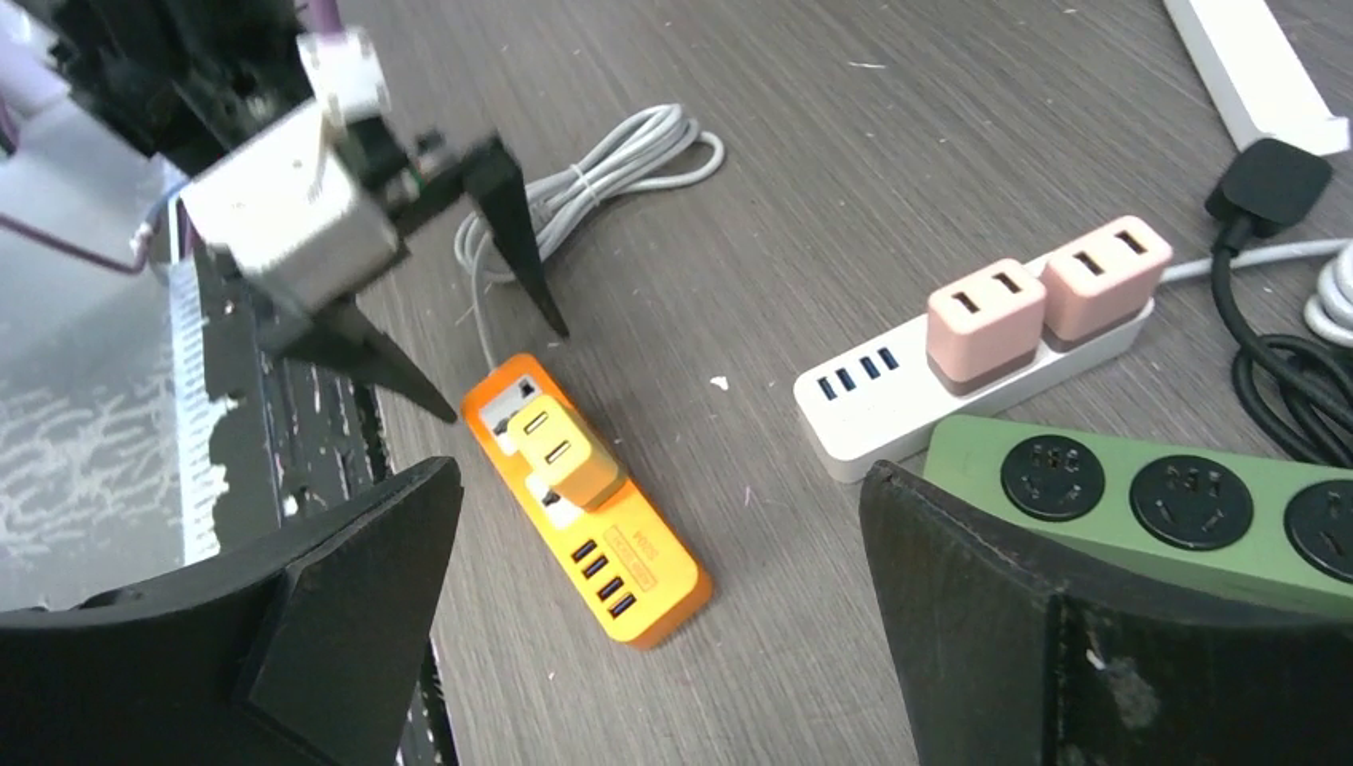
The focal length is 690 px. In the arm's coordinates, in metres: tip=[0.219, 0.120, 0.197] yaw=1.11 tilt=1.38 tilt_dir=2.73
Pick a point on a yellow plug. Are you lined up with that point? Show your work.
Yellow plug: at (575, 466)
Going straight down, the gripper lands at: (748, 626)
Offset right in the image: about -0.060 m
Offset up in the image: about 0.053 m
Image right, in the arm's axes = (cos(yaw), sin(yaw)) = (cos(1.11), sin(1.11)) = (0.445, 0.896)
Image up, in the arm's axes = (-sin(yaw), cos(yaw)) = (-0.896, 0.445)
Move = offset right * image right + offset up * image up = -0.060 * (0.445, 0.896) + 0.053 * (-0.896, 0.445) = (-0.074, -0.030) m
New position = tip + move = (0.219, 0.120) + (-0.074, -0.030) = (0.145, 0.090) m
Length of the move = sqrt((-0.074)^2 + (-0.030)^2) = 0.080 m
Lined up (within 0.02 m)? 0.080 >= 0.02, so no
